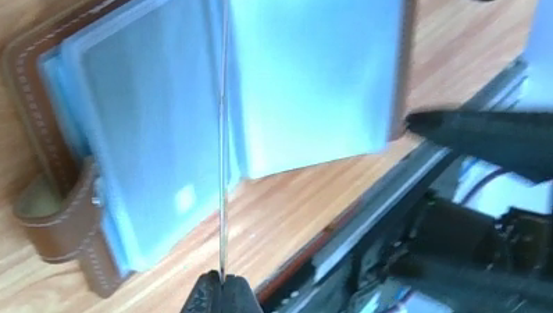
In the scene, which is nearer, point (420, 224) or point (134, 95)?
point (134, 95)

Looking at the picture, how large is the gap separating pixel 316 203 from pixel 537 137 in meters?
0.208

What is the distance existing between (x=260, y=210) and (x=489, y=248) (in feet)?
0.814

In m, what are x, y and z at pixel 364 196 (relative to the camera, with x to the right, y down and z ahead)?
(0.060, 0.029, 0.423)

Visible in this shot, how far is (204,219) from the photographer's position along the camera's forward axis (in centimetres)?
26.0

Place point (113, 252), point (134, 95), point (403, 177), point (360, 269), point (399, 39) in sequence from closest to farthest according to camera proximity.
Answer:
point (134, 95) < point (113, 252) < point (399, 39) < point (360, 269) < point (403, 177)

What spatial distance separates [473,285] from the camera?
0.146m

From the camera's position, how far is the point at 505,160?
16.4 centimetres

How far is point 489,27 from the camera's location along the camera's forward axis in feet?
1.730

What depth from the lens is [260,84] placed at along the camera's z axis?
0.227m

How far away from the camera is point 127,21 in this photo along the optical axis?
0.173 m

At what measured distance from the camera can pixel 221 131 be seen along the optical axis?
0.229 meters

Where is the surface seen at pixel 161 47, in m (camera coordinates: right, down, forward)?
(-0.036, -0.033, 0.187)

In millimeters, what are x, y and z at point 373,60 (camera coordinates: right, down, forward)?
(35, -35, 229)

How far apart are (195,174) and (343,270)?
237mm

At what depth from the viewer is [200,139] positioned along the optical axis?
219 mm

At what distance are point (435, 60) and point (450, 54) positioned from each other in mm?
31

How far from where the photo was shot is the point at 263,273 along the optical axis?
12.91 inches

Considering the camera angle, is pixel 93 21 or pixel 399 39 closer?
pixel 93 21

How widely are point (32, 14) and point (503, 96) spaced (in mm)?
612

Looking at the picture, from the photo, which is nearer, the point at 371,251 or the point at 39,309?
the point at 39,309

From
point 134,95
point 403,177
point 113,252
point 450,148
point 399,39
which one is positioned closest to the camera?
point 450,148
